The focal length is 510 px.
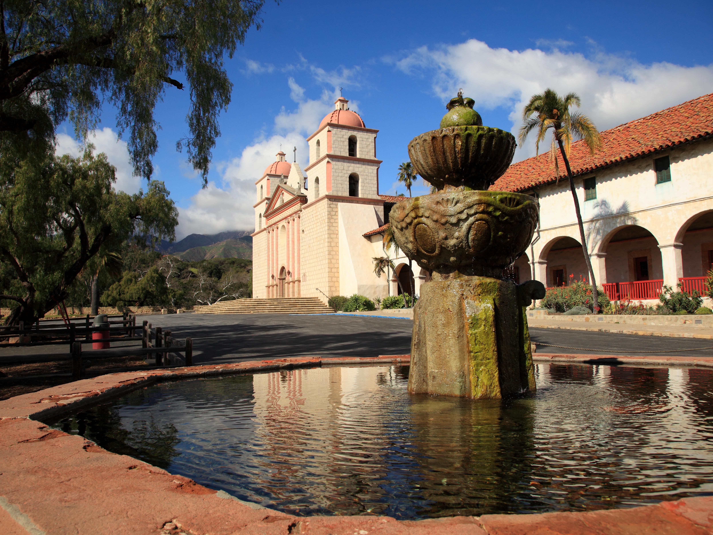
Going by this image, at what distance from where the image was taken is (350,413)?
378 centimetres

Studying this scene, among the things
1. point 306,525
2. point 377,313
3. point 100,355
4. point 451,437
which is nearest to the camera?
point 306,525

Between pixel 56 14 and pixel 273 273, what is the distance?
37.3 meters

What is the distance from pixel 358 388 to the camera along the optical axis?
5.02 meters

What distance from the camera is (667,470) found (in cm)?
232

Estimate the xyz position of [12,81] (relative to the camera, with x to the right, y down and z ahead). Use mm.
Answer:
(-5074, -2741, 7533)

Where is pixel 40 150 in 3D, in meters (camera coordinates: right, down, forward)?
(-5.90, -2.18, 9.53)

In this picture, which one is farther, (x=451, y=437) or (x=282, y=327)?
(x=282, y=327)

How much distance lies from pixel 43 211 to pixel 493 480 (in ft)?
46.4

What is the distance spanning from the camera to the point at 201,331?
18578 mm

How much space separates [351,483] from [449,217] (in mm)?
2606

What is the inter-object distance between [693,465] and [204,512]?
2180mm

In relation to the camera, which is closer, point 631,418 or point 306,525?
point 306,525

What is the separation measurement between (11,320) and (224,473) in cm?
1678

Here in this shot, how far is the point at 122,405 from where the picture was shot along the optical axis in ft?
14.2

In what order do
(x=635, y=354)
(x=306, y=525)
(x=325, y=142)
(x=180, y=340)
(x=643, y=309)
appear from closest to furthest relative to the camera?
(x=306, y=525) < (x=635, y=354) < (x=180, y=340) < (x=643, y=309) < (x=325, y=142)

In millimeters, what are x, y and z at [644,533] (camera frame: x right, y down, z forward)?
(832, 767, 1471)

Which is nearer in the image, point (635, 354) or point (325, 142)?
point (635, 354)

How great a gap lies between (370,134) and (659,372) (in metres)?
31.5

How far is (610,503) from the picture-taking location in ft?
6.37

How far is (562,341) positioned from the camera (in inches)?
453

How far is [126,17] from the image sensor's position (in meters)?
7.46

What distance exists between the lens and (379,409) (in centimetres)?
394
